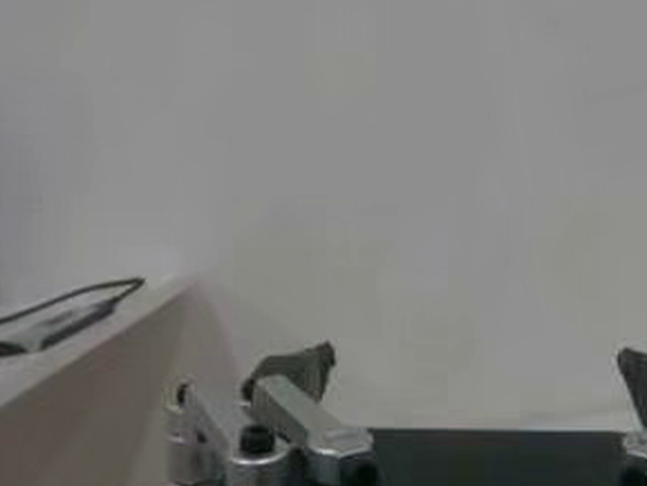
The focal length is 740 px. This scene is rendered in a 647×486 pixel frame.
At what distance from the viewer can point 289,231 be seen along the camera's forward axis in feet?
2.423

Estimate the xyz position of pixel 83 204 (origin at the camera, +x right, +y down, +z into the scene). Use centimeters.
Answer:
(-23.5, -4.0, 78.6)

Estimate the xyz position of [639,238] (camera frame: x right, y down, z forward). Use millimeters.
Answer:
(296, -3, 656)

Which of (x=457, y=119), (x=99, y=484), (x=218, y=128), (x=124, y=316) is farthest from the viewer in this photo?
(x=99, y=484)

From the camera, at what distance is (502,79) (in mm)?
666

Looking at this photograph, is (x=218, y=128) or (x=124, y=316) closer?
(x=124, y=316)

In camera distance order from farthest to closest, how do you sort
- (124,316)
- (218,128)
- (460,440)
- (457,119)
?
(218,128) > (457,119) > (124,316) > (460,440)

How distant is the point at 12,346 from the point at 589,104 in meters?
0.503

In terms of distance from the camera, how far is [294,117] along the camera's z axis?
28.36 inches

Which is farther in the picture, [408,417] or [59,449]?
[59,449]

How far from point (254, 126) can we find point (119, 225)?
0.170 m

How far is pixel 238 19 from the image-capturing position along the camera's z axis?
719 millimetres

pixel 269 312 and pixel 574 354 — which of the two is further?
pixel 269 312

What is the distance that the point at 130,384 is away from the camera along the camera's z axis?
0.803 m

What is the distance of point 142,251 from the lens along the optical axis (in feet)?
2.553

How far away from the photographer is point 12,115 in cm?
79.1

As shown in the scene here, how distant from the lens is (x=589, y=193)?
662mm

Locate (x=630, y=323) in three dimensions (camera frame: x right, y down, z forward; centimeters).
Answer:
(29.0, 7.8, 67.0)

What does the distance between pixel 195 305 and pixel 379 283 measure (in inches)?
7.36

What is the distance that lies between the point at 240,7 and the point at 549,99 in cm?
30.9

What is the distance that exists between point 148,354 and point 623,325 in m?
0.471

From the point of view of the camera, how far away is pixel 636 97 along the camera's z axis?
0.638 m

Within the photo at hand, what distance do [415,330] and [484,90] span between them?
0.789 ft
